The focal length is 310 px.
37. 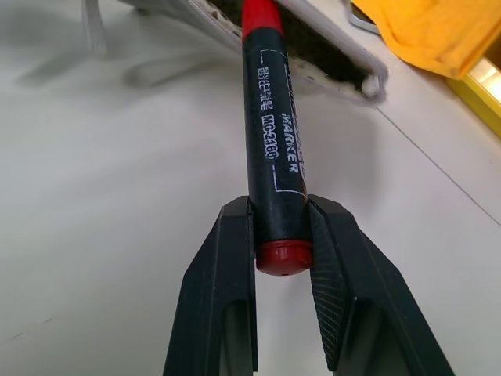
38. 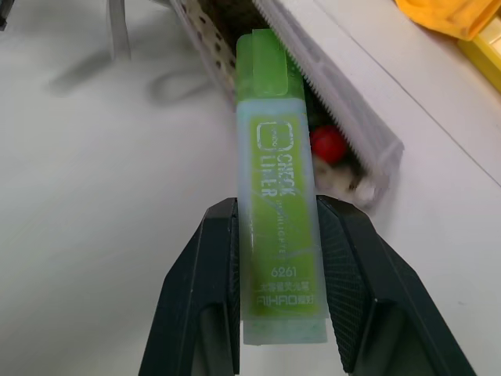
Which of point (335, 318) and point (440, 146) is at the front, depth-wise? Point (335, 318)
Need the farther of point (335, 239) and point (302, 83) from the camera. Point (302, 83)
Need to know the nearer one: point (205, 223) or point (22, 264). Point (205, 223)
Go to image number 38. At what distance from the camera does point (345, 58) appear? Roughly 282 mm
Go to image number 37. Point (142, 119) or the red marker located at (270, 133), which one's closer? The red marker located at (270, 133)
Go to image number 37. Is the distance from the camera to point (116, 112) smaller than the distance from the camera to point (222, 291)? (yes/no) No
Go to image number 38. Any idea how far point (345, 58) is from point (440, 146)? Roughly 113 mm
